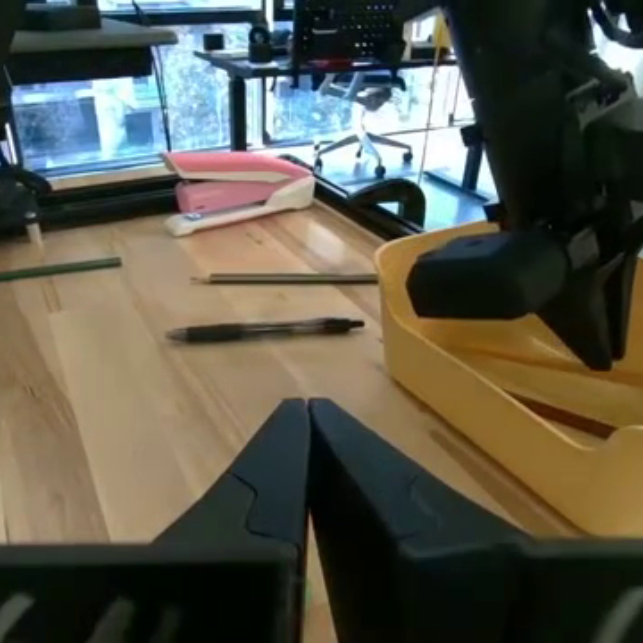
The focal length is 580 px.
With the gripper opened to 2 inches, will the pink stapler fit between the fingers? Return a boolean. False
